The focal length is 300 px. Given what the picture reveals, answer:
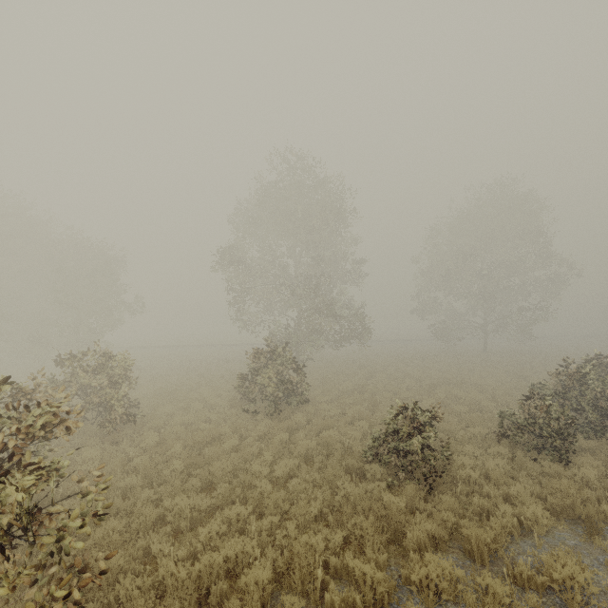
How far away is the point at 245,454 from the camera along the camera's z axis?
31.6 ft

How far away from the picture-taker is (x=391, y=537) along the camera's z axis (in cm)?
643

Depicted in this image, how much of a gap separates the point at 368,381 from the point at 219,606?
16.3 metres

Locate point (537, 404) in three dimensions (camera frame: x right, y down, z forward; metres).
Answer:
(7.42, 3.19, 9.67)

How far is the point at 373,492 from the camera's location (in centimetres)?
752

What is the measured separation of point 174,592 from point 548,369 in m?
29.5

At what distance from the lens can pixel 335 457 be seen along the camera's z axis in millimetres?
9102

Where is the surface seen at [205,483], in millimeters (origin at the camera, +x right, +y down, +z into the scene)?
(-2772, 5048, 8570)

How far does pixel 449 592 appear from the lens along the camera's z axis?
4930mm

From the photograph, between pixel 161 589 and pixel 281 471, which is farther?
pixel 281 471

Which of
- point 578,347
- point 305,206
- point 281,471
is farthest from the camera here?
point 578,347

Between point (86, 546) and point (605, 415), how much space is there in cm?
1551

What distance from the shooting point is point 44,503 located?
7.52 meters

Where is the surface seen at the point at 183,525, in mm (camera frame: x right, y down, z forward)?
(-2668, 4925, 6750)

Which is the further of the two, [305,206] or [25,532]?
[305,206]

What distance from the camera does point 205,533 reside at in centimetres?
610

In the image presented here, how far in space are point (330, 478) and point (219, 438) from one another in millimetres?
5276

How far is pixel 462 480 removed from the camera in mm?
8211

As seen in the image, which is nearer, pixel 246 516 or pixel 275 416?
pixel 246 516

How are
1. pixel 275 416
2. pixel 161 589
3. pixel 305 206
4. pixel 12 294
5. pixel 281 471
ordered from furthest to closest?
pixel 12 294
pixel 305 206
pixel 275 416
pixel 281 471
pixel 161 589

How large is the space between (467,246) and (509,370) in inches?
570

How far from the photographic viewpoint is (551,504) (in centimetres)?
720
